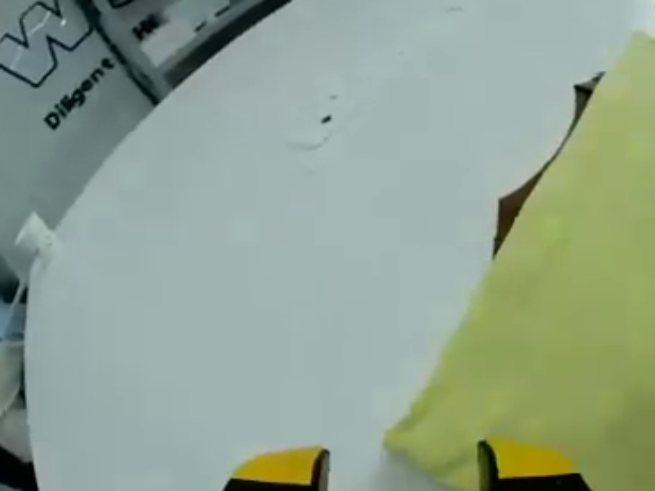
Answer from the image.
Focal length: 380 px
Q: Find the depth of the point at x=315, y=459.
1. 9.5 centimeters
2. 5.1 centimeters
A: 1. 9.5 centimeters
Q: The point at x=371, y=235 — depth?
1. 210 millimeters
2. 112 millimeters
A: 1. 210 millimeters
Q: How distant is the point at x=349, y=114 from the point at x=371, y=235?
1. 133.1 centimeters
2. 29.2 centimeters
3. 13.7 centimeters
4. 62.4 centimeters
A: 3. 13.7 centimeters
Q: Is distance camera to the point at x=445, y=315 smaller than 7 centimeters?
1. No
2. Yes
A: 1. No
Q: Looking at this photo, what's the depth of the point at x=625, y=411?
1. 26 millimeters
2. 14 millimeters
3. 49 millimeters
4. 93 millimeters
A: 4. 93 millimeters
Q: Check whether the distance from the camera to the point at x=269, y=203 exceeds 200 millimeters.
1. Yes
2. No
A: 1. Yes
